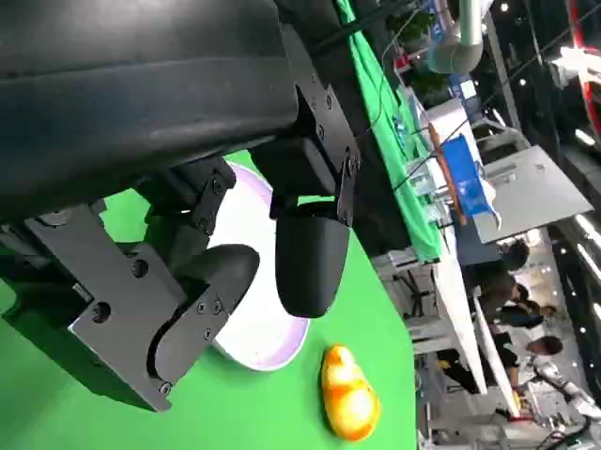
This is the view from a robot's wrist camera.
How far is pixel [379, 230] from me, looking through this camera? Roughly 1.06 meters.
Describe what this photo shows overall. A black robotic gripper reaches over a bright green surface holding a white oval dish and a yellow-orange, pear-shaped item. The view is tilted, and behind the surface is a busy indoor space with other tables, people and bright ceiling lights.
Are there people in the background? Yes, some people can be seen in the background.
Is pixel [556, 81] at a shallower depth than the point at [273, 352]? No.
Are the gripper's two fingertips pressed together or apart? The fingertips are apart.
